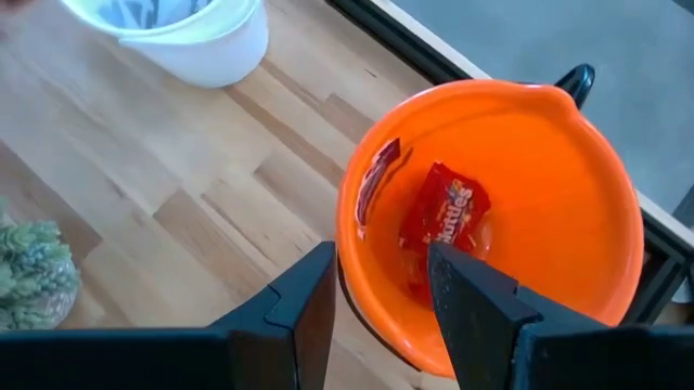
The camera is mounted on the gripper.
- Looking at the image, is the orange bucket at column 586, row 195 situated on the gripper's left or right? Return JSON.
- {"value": "right"}
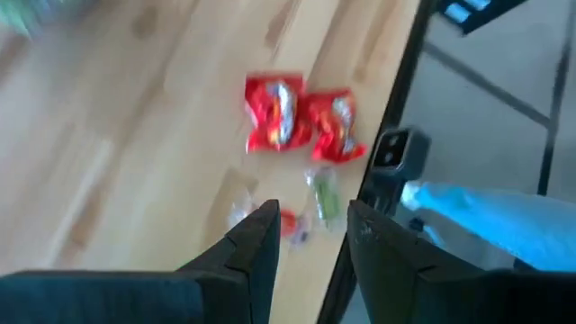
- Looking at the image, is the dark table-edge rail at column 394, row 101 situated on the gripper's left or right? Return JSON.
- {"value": "right"}
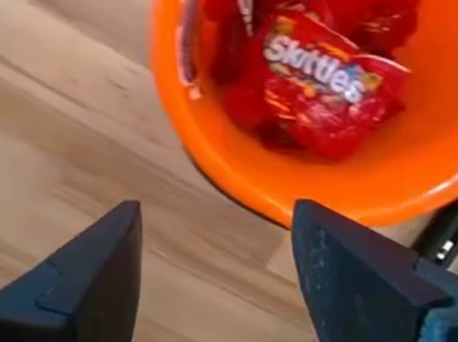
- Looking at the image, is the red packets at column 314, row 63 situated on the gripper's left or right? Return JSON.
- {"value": "right"}
